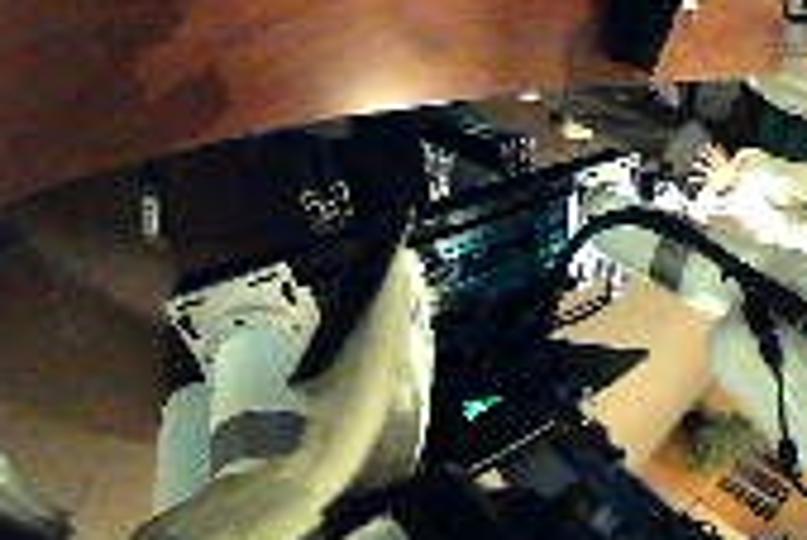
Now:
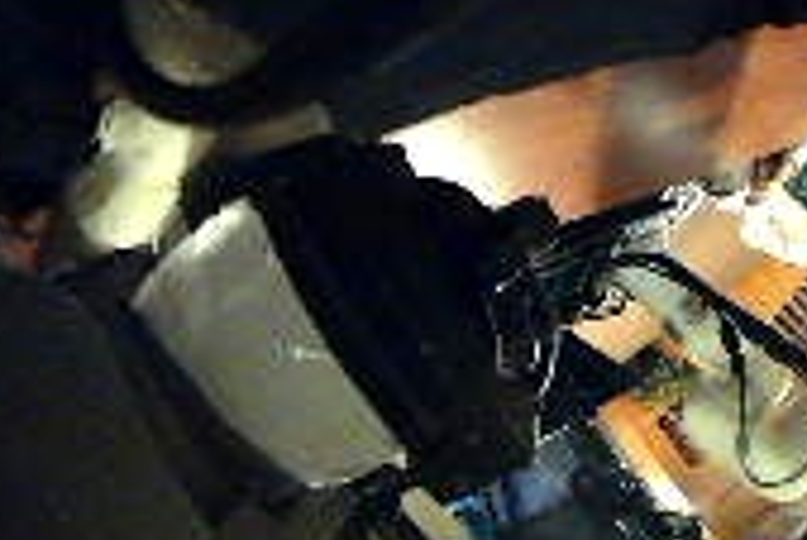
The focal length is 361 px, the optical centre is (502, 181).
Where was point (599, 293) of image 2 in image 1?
[574, 275]
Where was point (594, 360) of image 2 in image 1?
[585, 355]
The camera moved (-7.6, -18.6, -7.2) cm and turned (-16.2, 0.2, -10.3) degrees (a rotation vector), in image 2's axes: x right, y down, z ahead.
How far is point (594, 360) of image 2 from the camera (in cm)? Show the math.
Same point in image 1: (585, 355)
Lens distortion: too large to triangulate
Estimated depth ~ 54.8 cm
